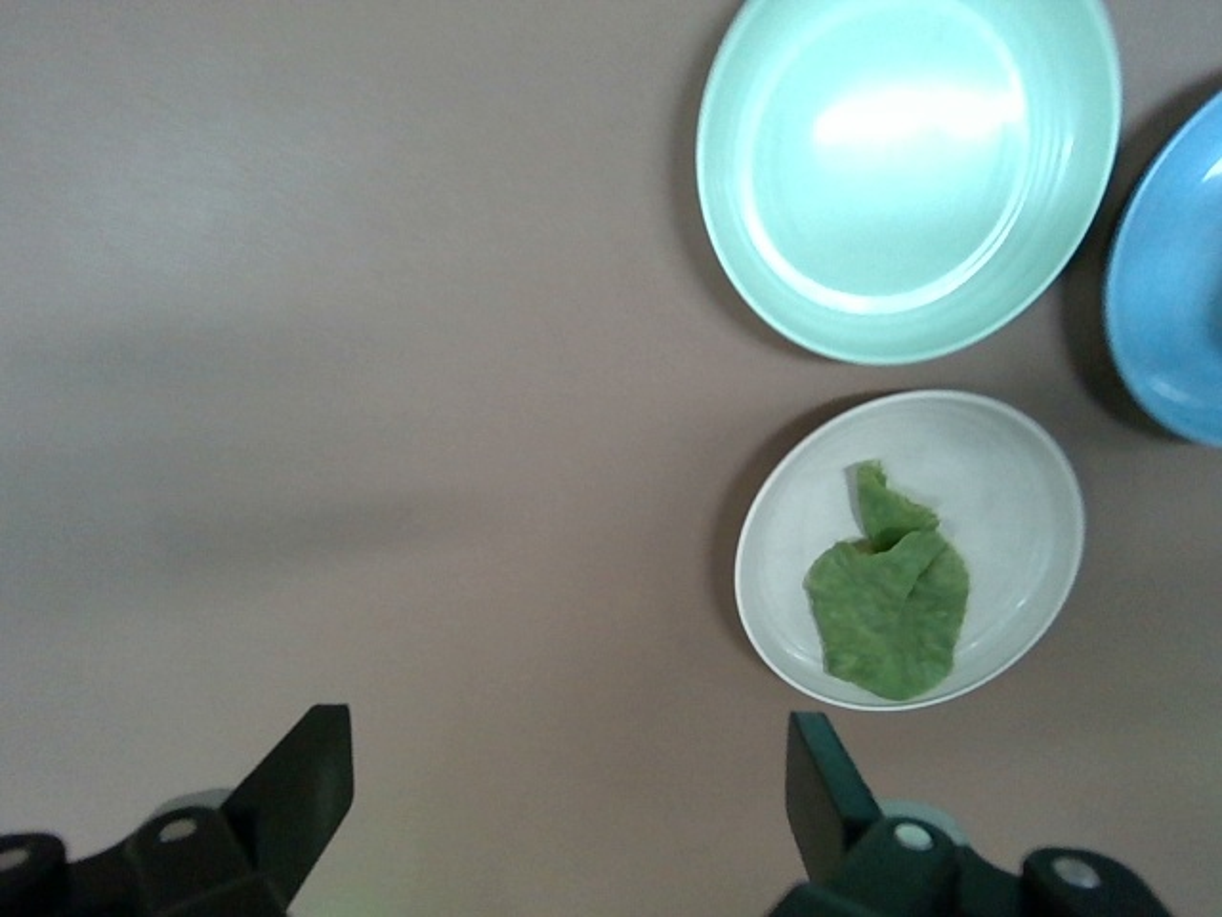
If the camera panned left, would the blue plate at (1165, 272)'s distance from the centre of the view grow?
Yes.
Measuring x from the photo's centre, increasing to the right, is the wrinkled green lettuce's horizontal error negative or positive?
Positive.
